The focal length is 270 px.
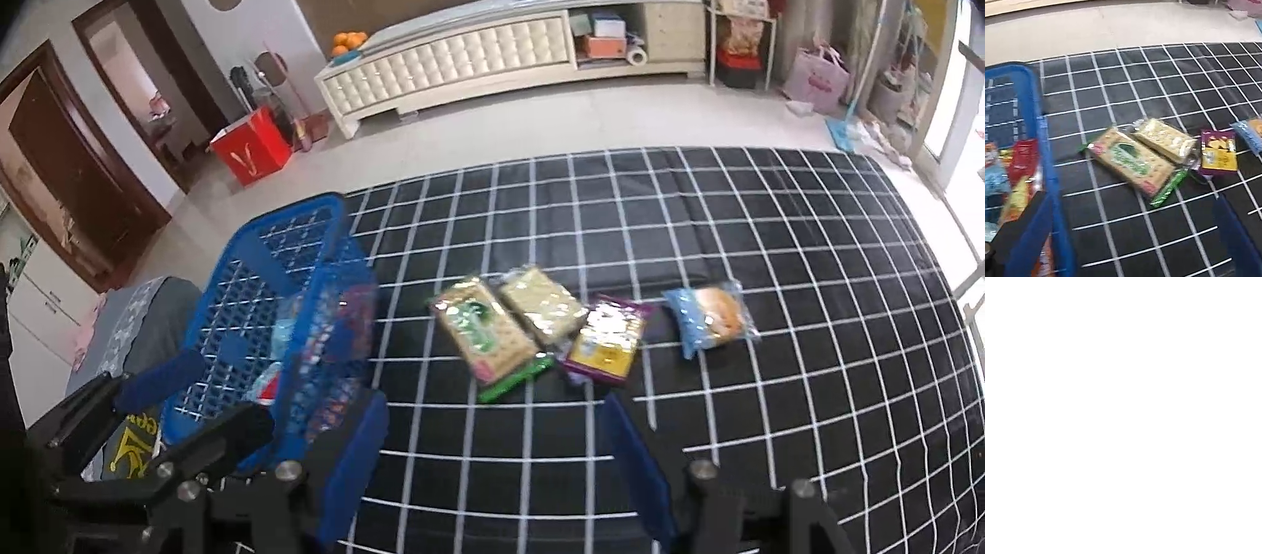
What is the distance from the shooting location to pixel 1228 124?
41.7cm

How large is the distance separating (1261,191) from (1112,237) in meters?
0.218

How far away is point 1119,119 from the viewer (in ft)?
1.345

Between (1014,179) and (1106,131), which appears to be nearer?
(1014,179)

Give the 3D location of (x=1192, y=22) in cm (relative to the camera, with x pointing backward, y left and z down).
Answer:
(-146.4, -41.4, -69.1)

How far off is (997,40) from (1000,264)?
146.0cm

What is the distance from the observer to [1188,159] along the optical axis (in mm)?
365

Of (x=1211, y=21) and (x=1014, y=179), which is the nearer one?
(x=1014, y=179)

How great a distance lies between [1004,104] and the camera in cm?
41.5

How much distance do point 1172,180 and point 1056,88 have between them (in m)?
0.248

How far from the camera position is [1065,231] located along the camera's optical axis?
17.9 centimetres

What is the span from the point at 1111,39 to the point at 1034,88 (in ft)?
3.674

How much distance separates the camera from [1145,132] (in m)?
0.381

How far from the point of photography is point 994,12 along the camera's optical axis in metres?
1.334

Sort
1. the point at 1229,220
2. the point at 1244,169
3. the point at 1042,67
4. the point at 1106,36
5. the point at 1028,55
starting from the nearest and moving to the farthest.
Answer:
the point at 1229,220, the point at 1244,169, the point at 1042,67, the point at 1028,55, the point at 1106,36

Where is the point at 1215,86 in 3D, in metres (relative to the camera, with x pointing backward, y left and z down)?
(-0.471, -0.172, -0.096)

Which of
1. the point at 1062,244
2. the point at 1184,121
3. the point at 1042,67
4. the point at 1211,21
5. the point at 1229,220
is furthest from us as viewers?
the point at 1211,21

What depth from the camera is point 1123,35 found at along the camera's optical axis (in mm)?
1325

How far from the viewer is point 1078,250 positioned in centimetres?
28.9

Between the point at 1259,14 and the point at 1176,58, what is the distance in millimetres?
1578

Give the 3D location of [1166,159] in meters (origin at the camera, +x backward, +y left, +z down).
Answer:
(-0.367, -0.060, 0.029)

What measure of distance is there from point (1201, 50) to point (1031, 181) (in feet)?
1.473

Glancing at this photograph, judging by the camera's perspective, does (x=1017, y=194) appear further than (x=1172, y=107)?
No
